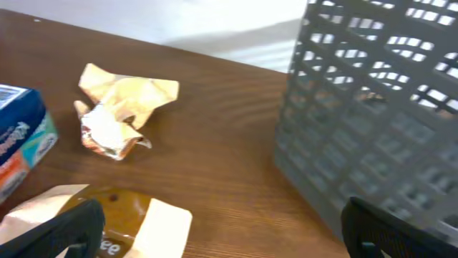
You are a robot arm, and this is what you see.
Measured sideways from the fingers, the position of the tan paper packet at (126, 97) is 14.1 centimeters to the left.
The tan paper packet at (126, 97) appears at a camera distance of 31.6 centimeters.
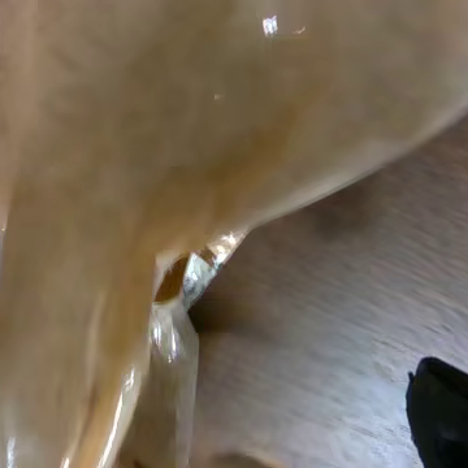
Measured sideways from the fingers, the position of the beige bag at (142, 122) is 1.5 centimeters to the left.
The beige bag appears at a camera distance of 10.4 centimeters.
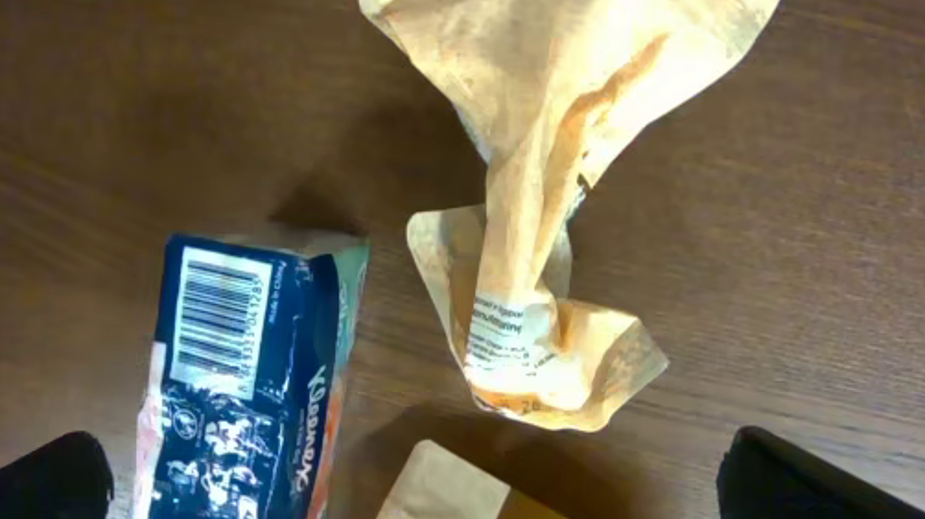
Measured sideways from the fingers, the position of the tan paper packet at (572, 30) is 4.5 centimeters to the right.
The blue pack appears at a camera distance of 19.5 centimeters.
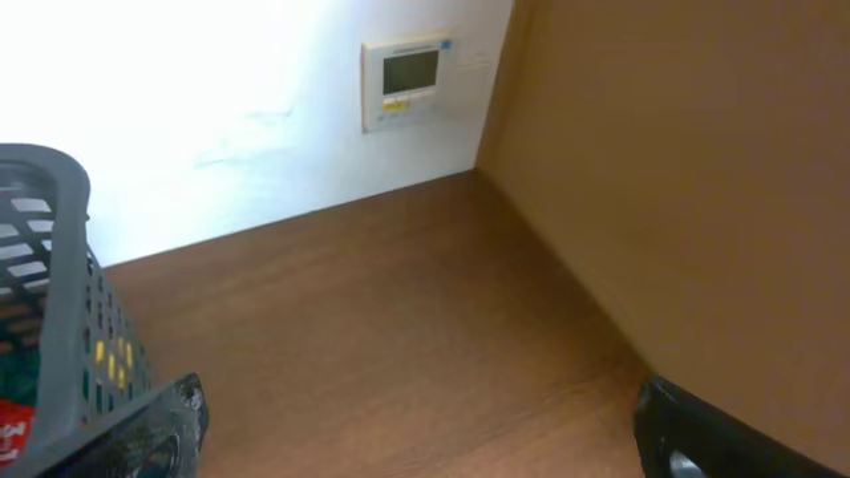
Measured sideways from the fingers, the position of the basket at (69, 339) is 20.1 centimeters to the left.
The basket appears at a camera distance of 24.3 centimeters.
